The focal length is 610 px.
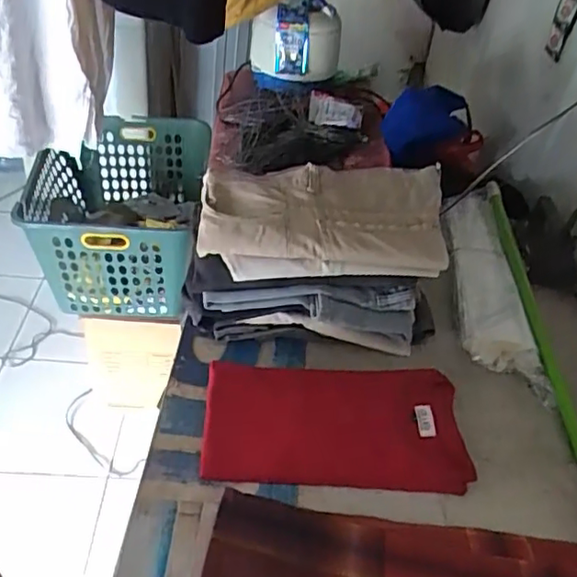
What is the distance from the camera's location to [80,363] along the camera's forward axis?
186.2cm

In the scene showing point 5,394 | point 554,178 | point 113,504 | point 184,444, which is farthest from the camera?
point 5,394

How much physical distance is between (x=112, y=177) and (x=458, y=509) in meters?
1.419

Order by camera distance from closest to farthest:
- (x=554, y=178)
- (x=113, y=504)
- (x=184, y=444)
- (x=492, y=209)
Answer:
(x=184, y=444), (x=492, y=209), (x=554, y=178), (x=113, y=504)

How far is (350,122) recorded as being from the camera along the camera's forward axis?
139.0 cm

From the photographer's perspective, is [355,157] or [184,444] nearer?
[184,444]

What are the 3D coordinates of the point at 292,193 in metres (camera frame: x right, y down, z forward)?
(0.006, -0.132, 0.846)

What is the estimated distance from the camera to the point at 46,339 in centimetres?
193.3

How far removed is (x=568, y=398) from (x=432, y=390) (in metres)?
0.211

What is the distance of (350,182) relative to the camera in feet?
2.928

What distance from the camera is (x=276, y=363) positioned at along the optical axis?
0.878 meters

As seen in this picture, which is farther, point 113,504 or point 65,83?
point 113,504

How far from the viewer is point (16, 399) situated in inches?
70.54

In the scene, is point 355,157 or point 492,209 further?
point 355,157

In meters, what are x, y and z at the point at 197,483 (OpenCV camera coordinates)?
(-0.106, 0.226, 0.707)

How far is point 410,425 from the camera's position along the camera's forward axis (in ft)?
2.590

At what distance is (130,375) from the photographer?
177.8 centimetres

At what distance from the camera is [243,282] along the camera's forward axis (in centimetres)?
82.3

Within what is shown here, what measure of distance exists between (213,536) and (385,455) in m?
0.232

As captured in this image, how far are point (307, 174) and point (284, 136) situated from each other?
51.5 centimetres

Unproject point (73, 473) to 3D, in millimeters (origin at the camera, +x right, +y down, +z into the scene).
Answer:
(-574, 495, 1632)

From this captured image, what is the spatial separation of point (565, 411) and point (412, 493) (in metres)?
0.285

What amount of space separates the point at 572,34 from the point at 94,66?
1.008 meters
